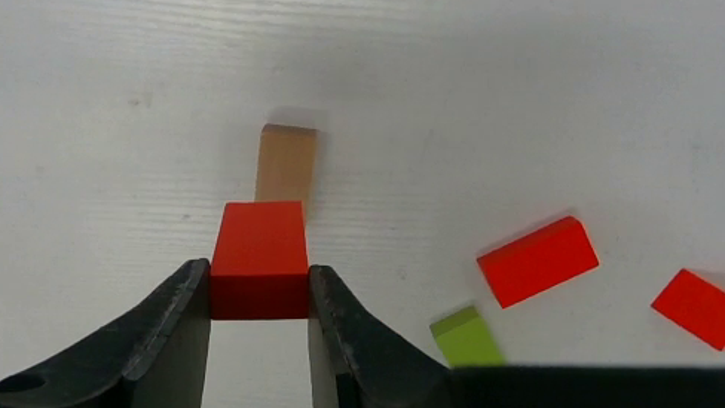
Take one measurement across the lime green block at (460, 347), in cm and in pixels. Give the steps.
True size ≈ 2.6 cm
Edges: (444, 356), (490, 332)
Size in pixels = sqrt((490 - 444)^2 + (356 - 332)^2) = 52 px
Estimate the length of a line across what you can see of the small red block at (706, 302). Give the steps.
True size ≈ 2.5 cm
Edges: (688, 331), (717, 286)
Size in pixels = sqrt((717 - 688)^2 + (331 - 286)^2) = 54 px
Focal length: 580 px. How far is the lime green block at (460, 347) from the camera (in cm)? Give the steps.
Depth = focal length * true size / size in pixels = 580 * 2.6 / 52 = 29.0 cm
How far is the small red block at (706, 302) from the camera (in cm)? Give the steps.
Depth = focal length * true size / size in pixels = 580 * 2.5 / 54 = 26.9 cm
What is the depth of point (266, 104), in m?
0.272
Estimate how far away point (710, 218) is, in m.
0.276
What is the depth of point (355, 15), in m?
0.259
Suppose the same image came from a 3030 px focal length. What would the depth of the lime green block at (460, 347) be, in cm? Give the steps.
Depth = focal length * true size / size in pixels = 3030 * 2.6 / 52 = 151.5 cm
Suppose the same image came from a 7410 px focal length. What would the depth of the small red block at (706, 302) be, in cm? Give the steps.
Depth = focal length * true size / size in pixels = 7410 * 2.5 / 54 = 343.1 cm
